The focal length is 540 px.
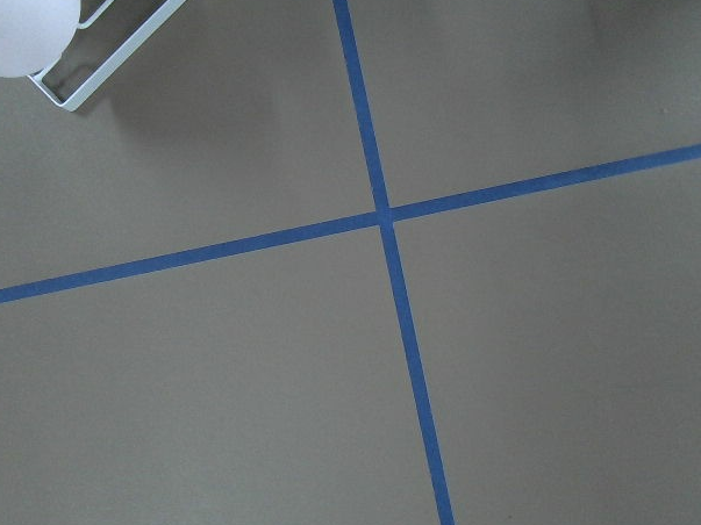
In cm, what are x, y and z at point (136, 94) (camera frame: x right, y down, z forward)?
(-15.0, -11.8, 38.2)

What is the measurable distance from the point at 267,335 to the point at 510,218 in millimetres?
188

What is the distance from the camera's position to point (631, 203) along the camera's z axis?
37.0 cm

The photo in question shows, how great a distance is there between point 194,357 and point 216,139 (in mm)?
154

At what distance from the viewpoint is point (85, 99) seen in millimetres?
381

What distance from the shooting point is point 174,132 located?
0.382 m

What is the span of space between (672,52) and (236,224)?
0.323m

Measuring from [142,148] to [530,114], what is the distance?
272 millimetres

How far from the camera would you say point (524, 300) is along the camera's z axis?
0.375 meters

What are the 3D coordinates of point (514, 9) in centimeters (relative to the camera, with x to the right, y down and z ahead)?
(11.3, -17.4, 37.0)

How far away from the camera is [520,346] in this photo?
376mm

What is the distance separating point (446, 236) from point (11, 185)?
311 millimetres

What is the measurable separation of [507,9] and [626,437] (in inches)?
12.13

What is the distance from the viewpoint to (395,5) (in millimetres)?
374

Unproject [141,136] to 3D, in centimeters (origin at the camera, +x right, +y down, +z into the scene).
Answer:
(-14.7, -8.9, 38.3)

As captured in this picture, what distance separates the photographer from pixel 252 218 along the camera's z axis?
38.1 cm

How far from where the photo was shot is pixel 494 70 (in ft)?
1.220

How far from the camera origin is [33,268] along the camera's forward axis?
0.388 metres
